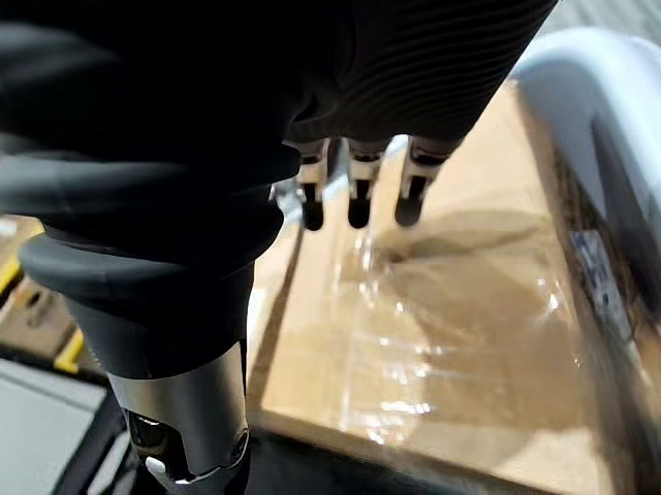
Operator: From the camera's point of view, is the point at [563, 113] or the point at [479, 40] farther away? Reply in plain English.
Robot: The more distant is the point at [563, 113].
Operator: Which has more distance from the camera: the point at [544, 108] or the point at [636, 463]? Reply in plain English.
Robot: The point at [544, 108] is farther.
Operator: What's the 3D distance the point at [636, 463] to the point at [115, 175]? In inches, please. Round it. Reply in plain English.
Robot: The distance is about 6 inches.
